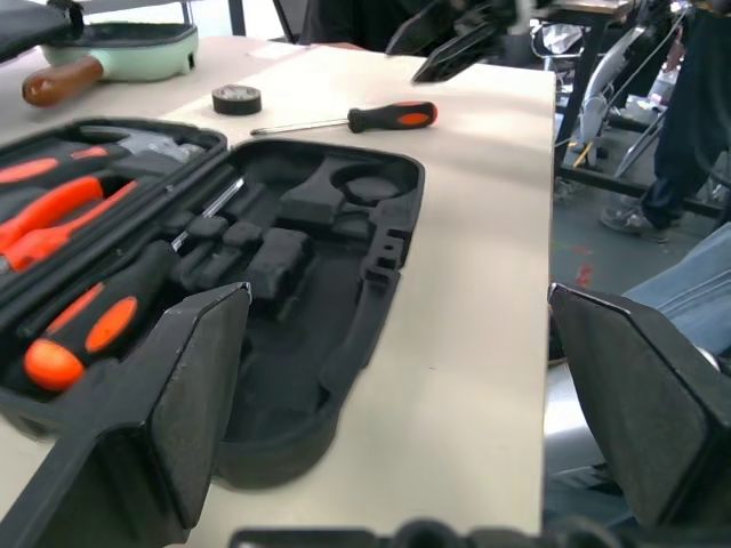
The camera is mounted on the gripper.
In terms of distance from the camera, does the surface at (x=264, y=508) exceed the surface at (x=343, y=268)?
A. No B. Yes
A

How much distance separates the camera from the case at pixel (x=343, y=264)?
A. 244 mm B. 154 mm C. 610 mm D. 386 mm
A

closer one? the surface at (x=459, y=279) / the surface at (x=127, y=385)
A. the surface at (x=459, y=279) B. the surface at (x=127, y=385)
B

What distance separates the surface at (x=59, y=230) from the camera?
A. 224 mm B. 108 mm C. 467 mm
A

